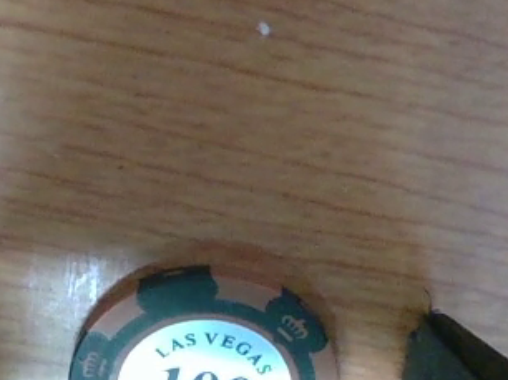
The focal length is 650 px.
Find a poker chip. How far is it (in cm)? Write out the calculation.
Location: (203, 377)
Opposite edges: (70, 379), (337, 379)
Apparent size = 337 - 70 = 267 px
Real size ~ 3.9 cm
Distance = focal length * real size / apparent size = 650 * 3.9 / 267 = 9.5 cm
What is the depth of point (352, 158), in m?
0.086
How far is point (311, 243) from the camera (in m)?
0.090
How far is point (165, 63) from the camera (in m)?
0.082
